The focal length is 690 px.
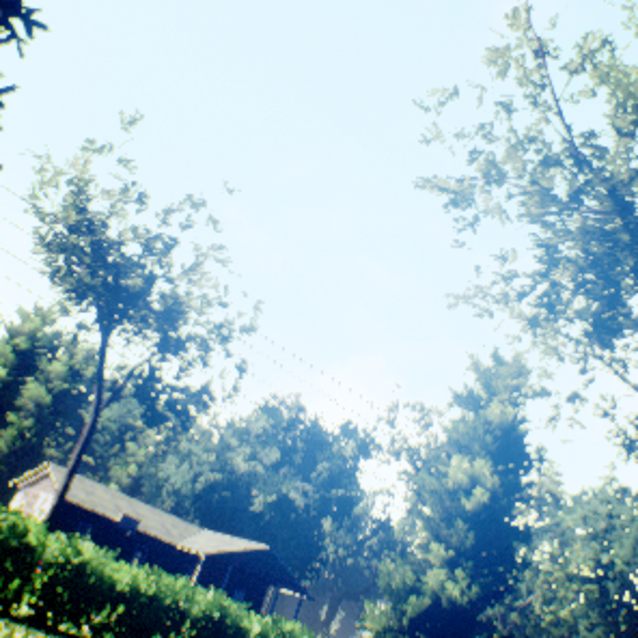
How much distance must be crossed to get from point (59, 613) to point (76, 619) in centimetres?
55

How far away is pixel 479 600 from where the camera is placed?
30.5 metres

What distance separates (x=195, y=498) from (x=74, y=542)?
58.6 metres

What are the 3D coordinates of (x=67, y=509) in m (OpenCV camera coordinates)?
(-18.17, 13.42, 53.60)

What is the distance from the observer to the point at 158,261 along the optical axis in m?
38.9

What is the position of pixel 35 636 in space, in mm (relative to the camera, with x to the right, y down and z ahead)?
(-6408, 7075, 17172)

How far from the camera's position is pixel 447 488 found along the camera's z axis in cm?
3136

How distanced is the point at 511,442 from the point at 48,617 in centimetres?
1992

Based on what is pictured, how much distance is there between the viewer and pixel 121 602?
2153 cm

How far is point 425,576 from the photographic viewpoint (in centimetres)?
3012

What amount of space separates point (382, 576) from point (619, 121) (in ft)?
66.2

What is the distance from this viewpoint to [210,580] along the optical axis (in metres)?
60.2

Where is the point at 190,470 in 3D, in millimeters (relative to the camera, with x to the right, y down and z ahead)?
(-13973, 16151, 80140)

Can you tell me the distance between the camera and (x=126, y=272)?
41.2m

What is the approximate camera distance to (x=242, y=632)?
2360 centimetres

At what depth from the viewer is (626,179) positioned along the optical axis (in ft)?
59.4

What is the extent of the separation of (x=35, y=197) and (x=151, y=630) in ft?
97.5

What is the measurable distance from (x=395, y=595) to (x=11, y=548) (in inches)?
611
